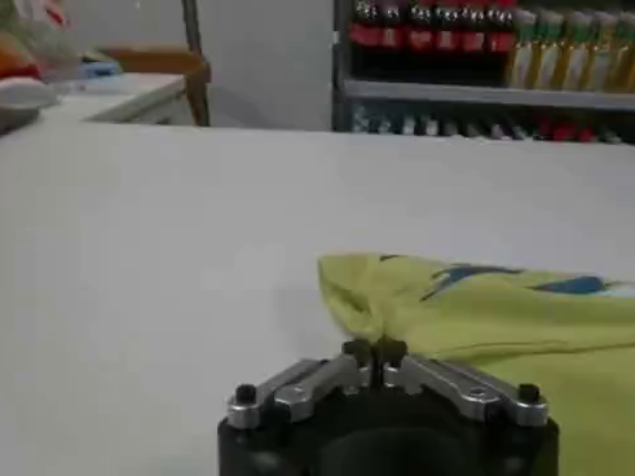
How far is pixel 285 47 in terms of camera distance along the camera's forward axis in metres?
1.734

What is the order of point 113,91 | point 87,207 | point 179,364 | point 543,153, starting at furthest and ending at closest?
1. point 113,91
2. point 543,153
3. point 87,207
4. point 179,364

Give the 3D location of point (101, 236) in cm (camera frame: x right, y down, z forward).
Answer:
(-16.6, -0.1, 34.1)

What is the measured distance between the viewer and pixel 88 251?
322 mm

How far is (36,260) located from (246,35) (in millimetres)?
1653

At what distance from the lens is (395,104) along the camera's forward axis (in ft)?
4.713

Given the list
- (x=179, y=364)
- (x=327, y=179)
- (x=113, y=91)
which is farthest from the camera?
(x=113, y=91)

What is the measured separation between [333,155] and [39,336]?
1.114 feet

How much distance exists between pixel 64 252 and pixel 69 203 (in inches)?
3.51

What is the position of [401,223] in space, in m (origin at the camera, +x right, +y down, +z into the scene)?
(0.071, -0.012, 0.355)

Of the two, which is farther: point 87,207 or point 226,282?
point 87,207

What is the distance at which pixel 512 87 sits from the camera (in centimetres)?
117.9

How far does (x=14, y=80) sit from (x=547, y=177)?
2.495ft

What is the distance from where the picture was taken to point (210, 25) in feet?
5.731

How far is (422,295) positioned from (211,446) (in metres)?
0.134

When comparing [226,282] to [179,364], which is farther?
[226,282]

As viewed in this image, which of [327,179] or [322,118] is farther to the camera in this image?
[322,118]

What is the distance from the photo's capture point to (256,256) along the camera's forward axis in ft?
1.027

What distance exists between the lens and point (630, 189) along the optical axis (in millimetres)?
414

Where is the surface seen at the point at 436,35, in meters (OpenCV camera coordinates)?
(0.327, -0.555, 1.152)

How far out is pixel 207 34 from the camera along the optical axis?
176.5 cm

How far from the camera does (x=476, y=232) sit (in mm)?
341

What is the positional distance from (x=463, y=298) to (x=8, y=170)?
0.472m
